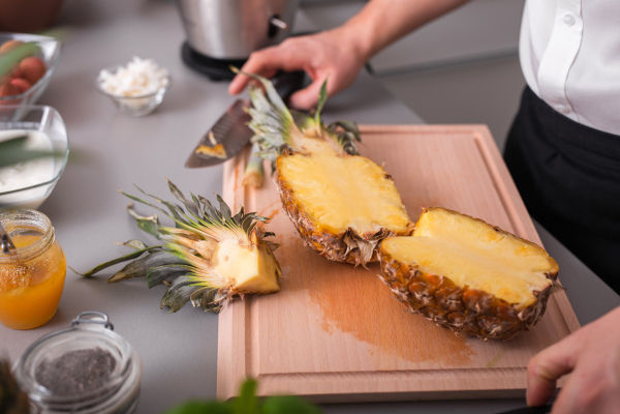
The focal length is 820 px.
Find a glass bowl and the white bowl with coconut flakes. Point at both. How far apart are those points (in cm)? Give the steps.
Glass bowl: at (136, 100), depth ≈ 81.0 cm
White bowl with coconut flakes: at (135, 86), depth ≈ 81.9 cm
Difference in the image plane ≈ 1.6 cm
Depth difference = 81.9 - 81.0 = 0.9 cm
Total distance = √(difference in the image plane² + depth difference²) = √(1.6² + 0.9²) = 1.8 cm
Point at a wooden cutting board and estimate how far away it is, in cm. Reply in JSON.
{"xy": [360, 308], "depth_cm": 62.4}
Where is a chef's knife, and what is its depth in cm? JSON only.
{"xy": [236, 126], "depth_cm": 78.0}
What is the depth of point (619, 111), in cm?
67.8
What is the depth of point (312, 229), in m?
0.64
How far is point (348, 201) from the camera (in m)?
0.67
